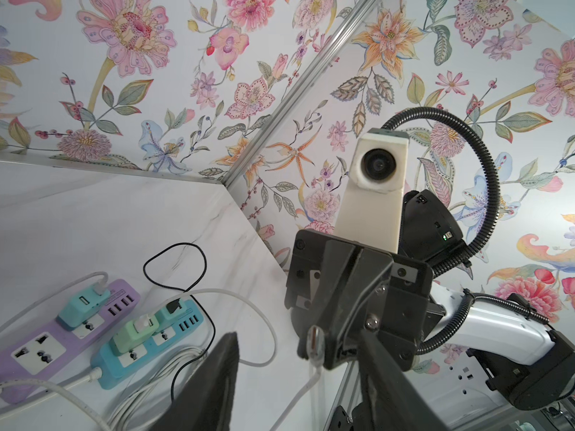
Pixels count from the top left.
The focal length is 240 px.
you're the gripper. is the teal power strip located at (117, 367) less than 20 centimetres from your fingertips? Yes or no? No
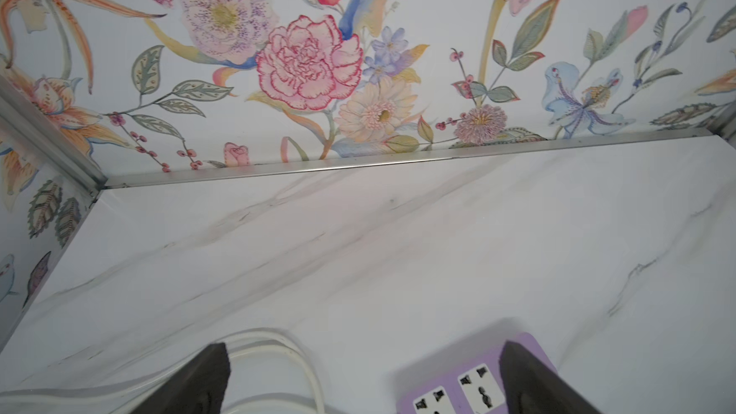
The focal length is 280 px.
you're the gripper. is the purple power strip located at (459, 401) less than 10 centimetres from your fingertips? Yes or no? No
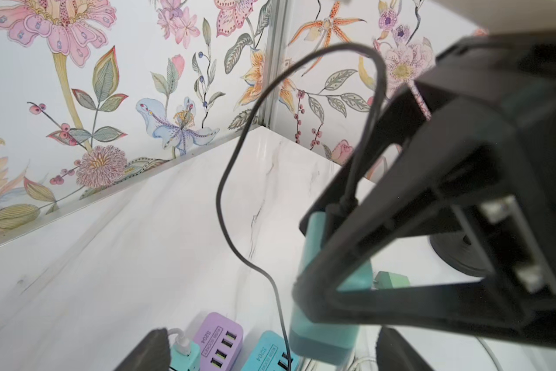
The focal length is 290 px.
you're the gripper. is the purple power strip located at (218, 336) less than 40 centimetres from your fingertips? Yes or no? Yes
